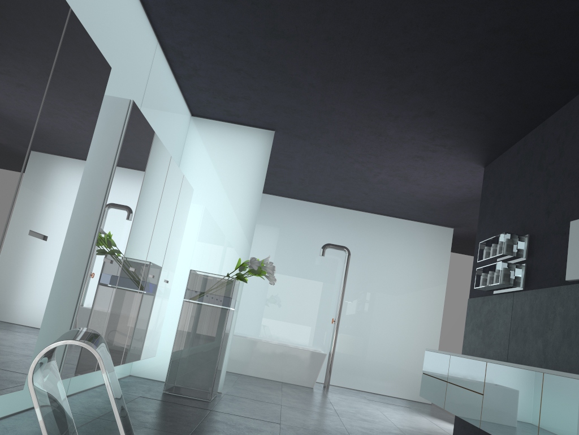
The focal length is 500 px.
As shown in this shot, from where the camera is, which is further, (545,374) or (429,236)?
(429,236)

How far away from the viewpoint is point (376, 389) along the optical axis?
10.4 meters

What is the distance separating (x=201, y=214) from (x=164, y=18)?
2.86m

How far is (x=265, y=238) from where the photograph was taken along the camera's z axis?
11.0 m

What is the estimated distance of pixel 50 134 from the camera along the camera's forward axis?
2.89 metres

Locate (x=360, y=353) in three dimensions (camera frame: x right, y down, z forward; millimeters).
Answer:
(1495, 2634, 10558)

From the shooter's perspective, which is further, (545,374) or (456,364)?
(456,364)

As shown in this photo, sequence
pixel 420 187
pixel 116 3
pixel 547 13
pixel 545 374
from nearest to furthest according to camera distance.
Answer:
pixel 545 374
pixel 547 13
pixel 116 3
pixel 420 187

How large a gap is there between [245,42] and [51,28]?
9.01 feet

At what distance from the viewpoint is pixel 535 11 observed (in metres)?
3.94

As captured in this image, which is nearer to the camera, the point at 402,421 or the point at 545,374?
the point at 545,374

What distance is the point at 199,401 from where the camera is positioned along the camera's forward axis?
5.83 metres

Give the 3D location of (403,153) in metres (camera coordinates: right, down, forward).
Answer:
(1.67, -1.10, 7.35)

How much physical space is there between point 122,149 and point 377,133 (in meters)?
3.86

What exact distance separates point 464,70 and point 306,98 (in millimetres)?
1966

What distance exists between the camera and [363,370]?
34.4 ft

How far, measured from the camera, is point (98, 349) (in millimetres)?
1777

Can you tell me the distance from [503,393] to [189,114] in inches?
217

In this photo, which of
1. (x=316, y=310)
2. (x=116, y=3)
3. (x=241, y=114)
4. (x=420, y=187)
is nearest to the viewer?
(x=116, y=3)

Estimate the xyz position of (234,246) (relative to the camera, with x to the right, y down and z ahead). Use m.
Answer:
(-0.78, 0.25, 7.08)

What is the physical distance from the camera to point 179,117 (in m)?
6.84

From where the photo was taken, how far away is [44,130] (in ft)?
9.27

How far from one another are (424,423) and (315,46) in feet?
18.4
